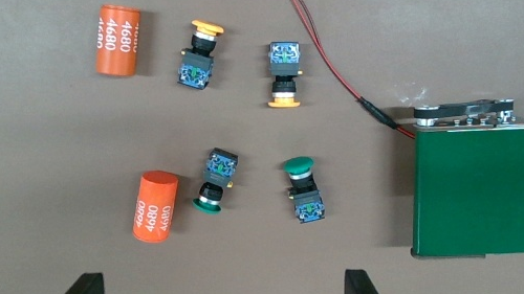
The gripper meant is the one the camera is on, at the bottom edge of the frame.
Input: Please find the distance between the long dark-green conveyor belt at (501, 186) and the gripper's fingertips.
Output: 404 millimeters
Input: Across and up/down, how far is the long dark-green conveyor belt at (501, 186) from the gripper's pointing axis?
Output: right 287 millimeters, down 29 millimeters
